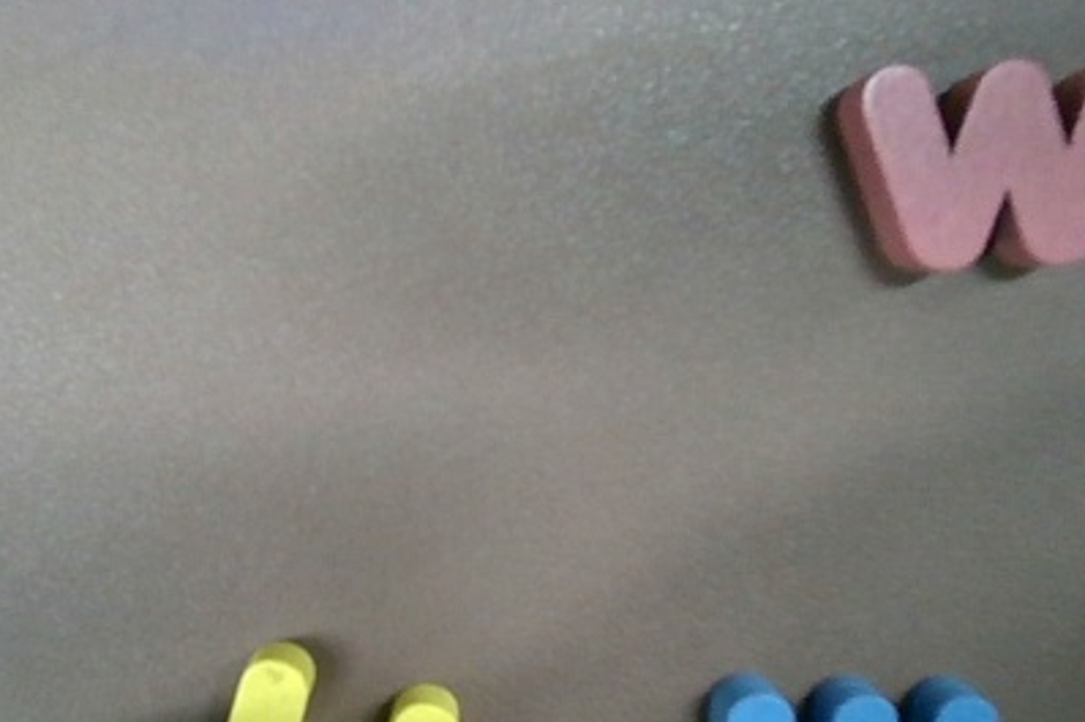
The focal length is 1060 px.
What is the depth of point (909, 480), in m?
0.140
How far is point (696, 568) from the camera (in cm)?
14.2
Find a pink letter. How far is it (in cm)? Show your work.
Position in the image: (1045, 156)
Opposite edges: (1001, 64), (1010, 262)
Size in pixels = √((1010 - 1001)² + (262 - 64)²) = 198 px
True size ≈ 2.4 cm
Distance = focal length × true size / size in pixels = 1060 × 2.4 / 198 = 12.8 cm
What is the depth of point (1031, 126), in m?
0.125
